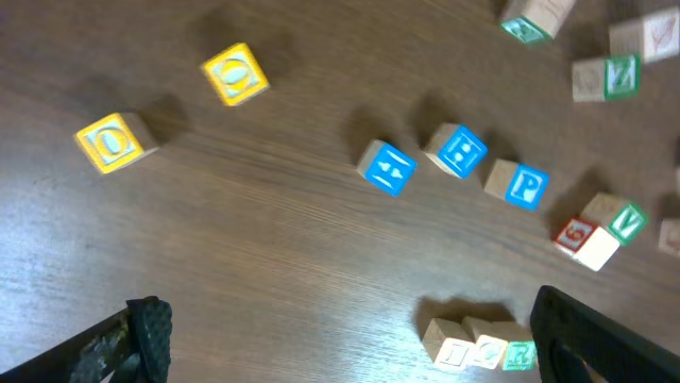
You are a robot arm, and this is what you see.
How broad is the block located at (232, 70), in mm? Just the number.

32

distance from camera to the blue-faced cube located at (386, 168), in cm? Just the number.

25.3

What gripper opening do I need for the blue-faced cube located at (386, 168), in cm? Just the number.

4.0

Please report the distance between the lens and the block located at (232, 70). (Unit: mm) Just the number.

223

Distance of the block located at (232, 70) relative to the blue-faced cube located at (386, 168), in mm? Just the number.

124

